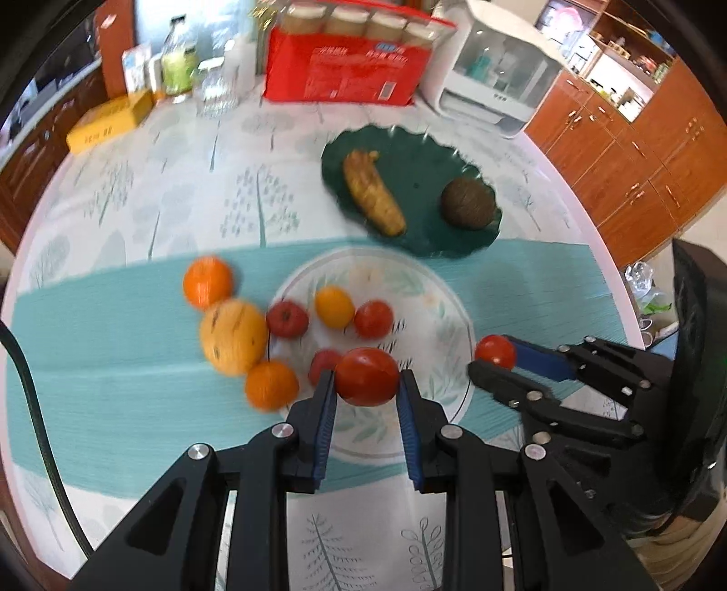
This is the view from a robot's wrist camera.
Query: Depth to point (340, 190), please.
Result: It's about 28.0 centimeters away.
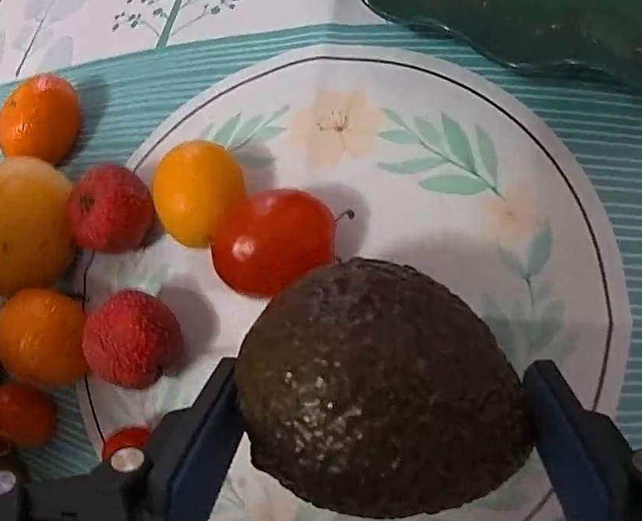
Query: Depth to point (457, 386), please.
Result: It's about 8.3 centimeters away.
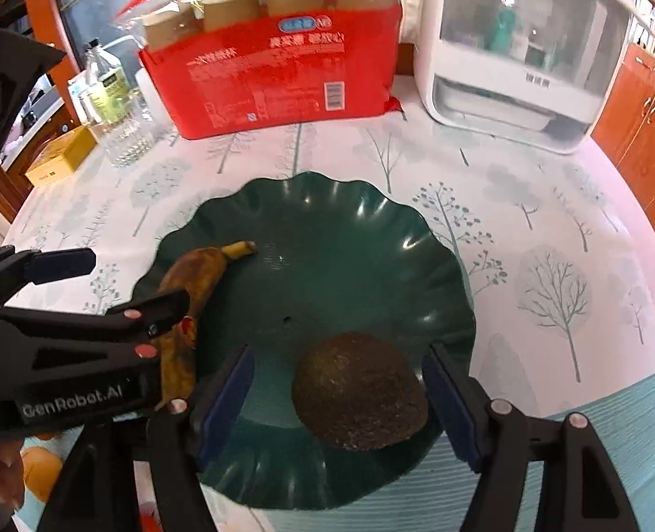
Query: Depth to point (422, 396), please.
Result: It's about 12.1 centimeters away.
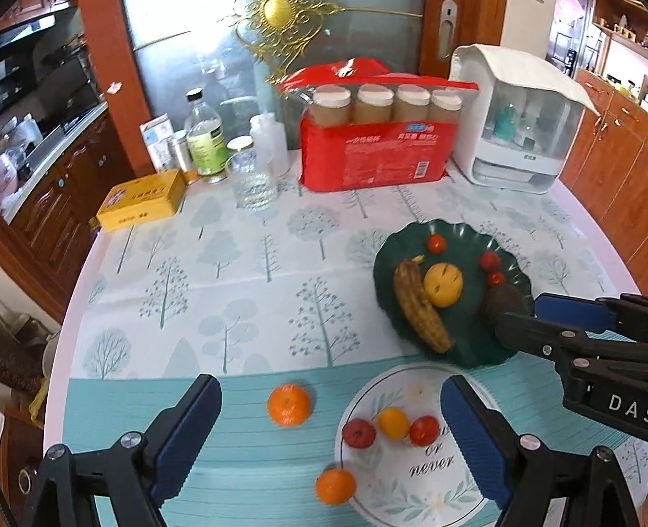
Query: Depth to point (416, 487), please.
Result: It's about 23.6 centimeters away.
